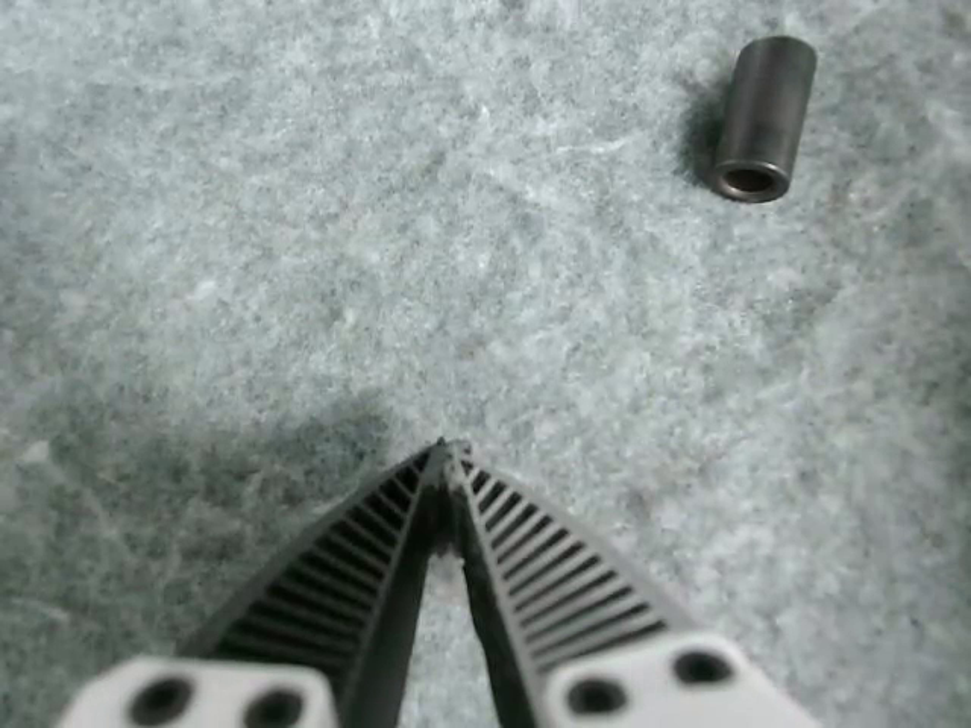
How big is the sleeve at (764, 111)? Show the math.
Actual size ~ 3.8 cm
Edge pixels: (744, 202), (782, 35)
Size in pixels = sqrt((782 - 744)**2 + (202 - 35)**2) = 171 px
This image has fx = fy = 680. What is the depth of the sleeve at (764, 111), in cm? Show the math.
Depth = focal length * actual size / size in pixels = 680 * 3.8 / 171 = 15.1 cm
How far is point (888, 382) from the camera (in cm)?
15.1
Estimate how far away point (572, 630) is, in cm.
7.9
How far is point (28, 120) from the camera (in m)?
0.17
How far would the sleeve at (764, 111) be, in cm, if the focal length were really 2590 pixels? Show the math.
Depth = focal length * actual size / size in pixels = 2590 * 3.8 / 171 = 57.6 cm
